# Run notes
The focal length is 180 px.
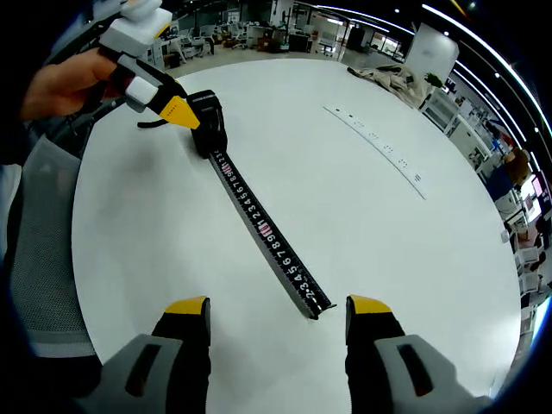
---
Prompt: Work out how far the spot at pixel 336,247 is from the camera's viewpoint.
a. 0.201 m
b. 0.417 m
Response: a

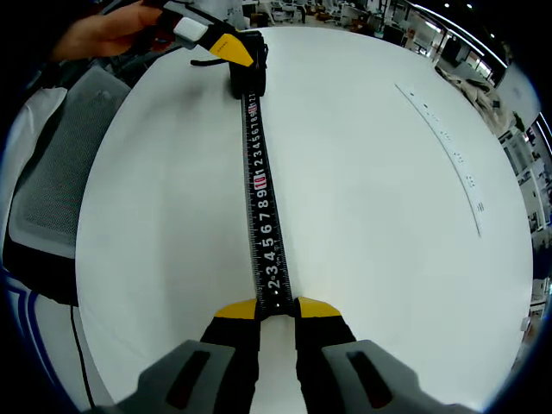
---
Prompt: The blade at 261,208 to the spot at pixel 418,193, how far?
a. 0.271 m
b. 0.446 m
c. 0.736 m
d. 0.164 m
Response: d

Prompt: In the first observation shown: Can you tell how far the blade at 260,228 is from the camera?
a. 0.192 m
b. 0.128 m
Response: a

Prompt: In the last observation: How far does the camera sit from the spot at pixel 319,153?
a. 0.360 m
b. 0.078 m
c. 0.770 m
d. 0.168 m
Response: d

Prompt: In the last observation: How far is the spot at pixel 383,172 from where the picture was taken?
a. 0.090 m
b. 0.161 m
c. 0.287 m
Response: b

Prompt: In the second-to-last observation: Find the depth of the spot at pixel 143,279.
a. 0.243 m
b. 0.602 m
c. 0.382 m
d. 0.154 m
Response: d

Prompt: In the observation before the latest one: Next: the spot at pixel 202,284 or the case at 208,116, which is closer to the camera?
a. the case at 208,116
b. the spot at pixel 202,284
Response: b

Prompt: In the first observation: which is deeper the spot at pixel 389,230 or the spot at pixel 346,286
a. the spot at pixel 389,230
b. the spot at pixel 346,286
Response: a

